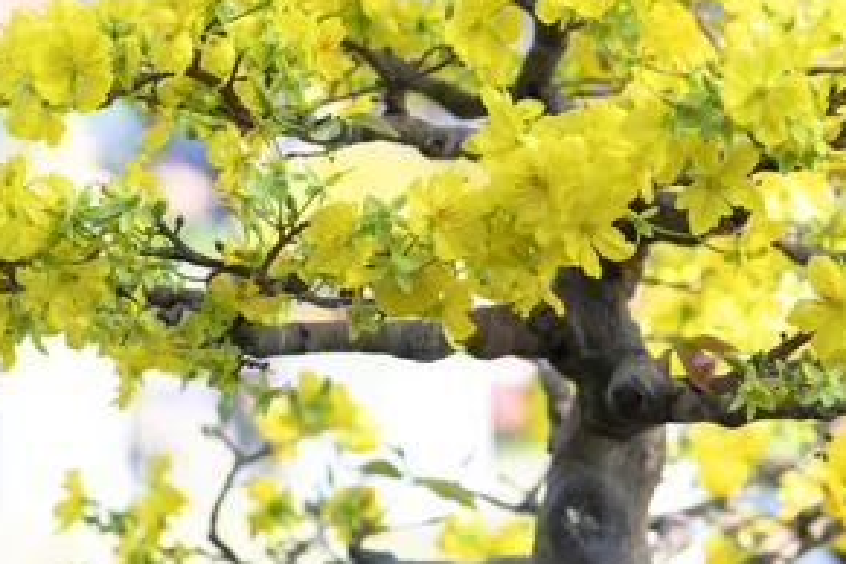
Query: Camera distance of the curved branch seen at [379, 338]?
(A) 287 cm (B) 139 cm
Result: B
